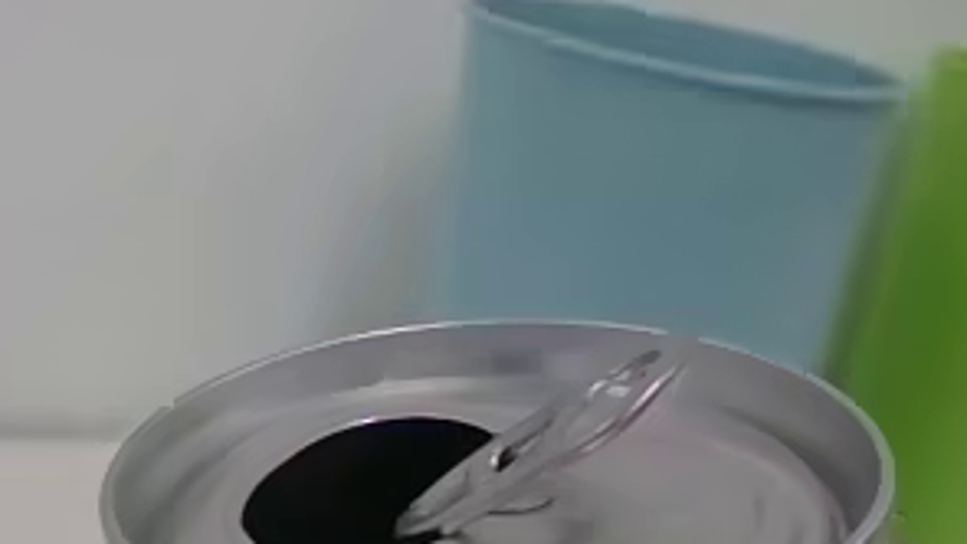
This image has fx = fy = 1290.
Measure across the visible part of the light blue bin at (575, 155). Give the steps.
True size ≈ 14.7 cm
Edge pixels: (455, 149), (867, 210)
Apparent size = √((867 - 455)² + (210 - 149)²) = 416 px
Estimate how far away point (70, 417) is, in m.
0.587
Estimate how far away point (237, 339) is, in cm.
59.4
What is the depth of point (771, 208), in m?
0.418
